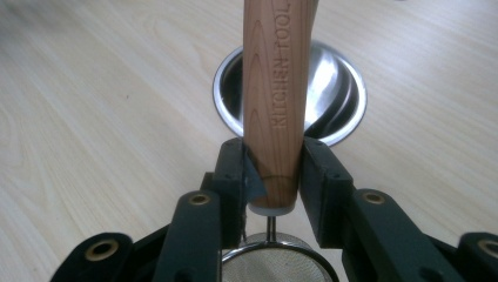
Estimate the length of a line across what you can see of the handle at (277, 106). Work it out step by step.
True size: about 2.2 cm
Edge pixels: (243, 105), (304, 108)
Apparent size = sqrt((304 - 243)^2 + (108 - 105)^2) = 61 px
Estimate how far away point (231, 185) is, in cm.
7.3
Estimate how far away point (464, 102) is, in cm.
24.1
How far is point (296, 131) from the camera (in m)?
0.091
